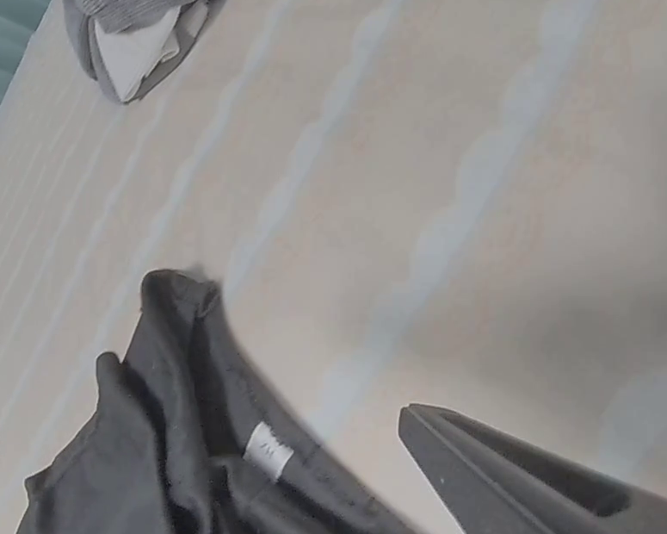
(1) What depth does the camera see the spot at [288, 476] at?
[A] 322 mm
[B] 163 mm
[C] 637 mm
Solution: B
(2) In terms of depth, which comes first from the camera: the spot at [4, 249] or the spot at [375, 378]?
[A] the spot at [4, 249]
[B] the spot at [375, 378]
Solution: B
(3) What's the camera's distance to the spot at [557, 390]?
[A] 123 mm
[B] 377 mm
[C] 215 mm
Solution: A
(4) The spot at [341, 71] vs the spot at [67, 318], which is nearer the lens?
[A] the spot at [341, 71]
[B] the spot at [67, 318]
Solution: A
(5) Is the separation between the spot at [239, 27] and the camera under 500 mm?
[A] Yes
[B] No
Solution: A
